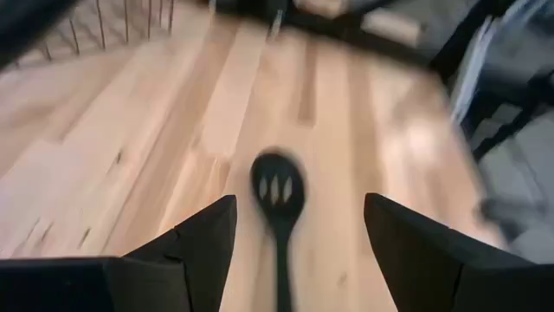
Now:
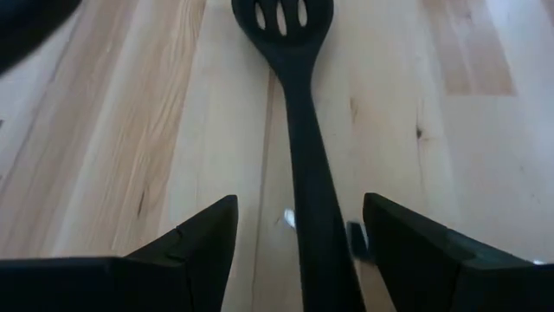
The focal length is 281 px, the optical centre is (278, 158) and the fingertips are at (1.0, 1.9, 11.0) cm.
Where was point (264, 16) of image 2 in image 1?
[268, 192]
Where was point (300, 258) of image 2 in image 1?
out of view
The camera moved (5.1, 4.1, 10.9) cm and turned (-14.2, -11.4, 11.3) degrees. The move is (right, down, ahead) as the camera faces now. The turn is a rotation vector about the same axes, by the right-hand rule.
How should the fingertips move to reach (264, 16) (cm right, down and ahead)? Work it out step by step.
Match in image 1: (268, 192)
Lens distortion: small
Corrected for the turn = (268, 192) rotated by (14.2, 11.4, -11.3) degrees = (324, 118)
Disparity in y = 118 - 16 = 102 px
Pixels from centre = 118 - 158 = -40 px
Depth = (focal length * move down - pixels from centre * move ahead) / disparity = (281 * 4.1 - (-40) * 10.9) / 102 = (1152.1 - (-436)) / 102 = 1588.1 / 102 = 15.6 cm
Right of the camera = (x - centre x) * depth / focal length = (264 - 278) * 15.6 / 281 = -0.8 cm
Down from the camera = (y - centre y) * depth / focal length = (16 - 158) * 15.6 / 281 = -7.9 cm
Offset = (right, down, depth) - fingertips = (-0.8, -7.9, 15.6) - (1.0, 1.9, 11.0) = (-1.8, -9.8, 4.6) cm
Is that point where the fingertips would close? no
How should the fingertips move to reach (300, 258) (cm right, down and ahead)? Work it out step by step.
Match in image 1: out of view, so can't triangulate
Depth by eye ≈ 11.0 cm
Right of the camera = (x - centre x) * depth / focal length = (300 - 278) * 11.0 / 281 = 0.9 cm
Down from the camera = (y - centre y) * depth / focal length = (258 - 158) * 11.0 / 281 = 3.9 cm
Offset = (right, down, depth) - fingertips = (0.9, 3.9, 11.0) - (1.0, 1.9, 11.0) = (-0.1, 2.0, 0.0) cm
Is that point where the fingertips would close? no
